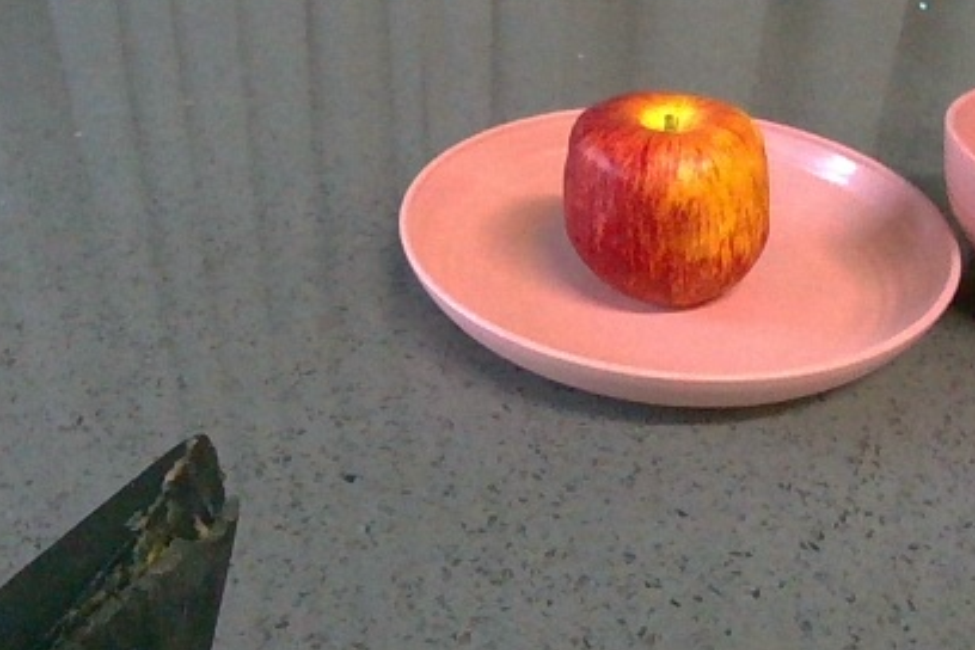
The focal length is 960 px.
gripper aperture needed for the apple, in m? Just the number.

0.067

